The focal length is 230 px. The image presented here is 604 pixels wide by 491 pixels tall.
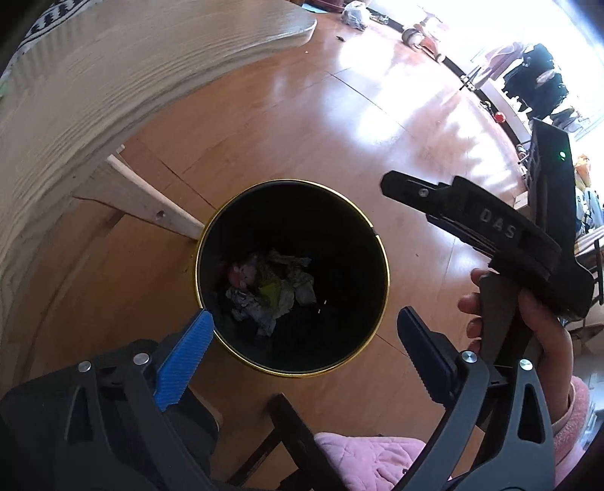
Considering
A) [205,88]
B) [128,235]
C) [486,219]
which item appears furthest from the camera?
[205,88]

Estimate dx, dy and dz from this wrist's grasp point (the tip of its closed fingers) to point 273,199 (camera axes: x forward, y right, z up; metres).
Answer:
(0.194, -0.042, 0.099)

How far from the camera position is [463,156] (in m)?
1.063

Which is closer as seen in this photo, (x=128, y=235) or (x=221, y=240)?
(x=221, y=240)

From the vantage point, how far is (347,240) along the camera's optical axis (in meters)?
0.382

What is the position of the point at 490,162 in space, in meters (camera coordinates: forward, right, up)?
(1.255, 1.421, 0.628)

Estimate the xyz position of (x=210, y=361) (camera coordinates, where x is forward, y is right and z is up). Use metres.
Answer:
(0.438, -0.204, -0.258)

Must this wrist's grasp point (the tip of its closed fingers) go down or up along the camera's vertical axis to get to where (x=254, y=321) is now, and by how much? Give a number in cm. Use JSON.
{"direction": "down", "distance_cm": 11.8}

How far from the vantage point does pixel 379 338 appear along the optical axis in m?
0.571

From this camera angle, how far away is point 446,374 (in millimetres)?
60

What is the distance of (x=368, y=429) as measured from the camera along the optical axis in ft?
1.575

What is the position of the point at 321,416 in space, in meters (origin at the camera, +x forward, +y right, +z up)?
(0.467, 0.046, -0.429)

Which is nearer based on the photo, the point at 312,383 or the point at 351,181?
the point at 312,383

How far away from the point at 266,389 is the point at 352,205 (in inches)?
17.29

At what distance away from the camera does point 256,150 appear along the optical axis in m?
0.615

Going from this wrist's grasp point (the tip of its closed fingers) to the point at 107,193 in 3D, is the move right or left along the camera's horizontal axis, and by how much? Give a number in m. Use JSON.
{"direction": "left", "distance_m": 0.197}

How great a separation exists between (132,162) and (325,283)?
0.603 metres

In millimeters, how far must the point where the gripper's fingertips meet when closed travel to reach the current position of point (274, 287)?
354

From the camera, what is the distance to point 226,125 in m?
0.608

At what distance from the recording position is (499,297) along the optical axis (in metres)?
0.116

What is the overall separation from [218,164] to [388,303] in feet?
1.973

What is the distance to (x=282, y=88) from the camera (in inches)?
28.77

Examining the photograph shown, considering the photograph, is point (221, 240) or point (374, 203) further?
point (374, 203)

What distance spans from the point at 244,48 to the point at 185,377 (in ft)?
0.560

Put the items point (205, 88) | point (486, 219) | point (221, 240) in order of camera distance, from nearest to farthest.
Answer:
1. point (486, 219)
2. point (221, 240)
3. point (205, 88)

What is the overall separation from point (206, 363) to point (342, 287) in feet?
1.115

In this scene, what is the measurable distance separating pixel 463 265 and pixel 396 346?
45.9 centimetres
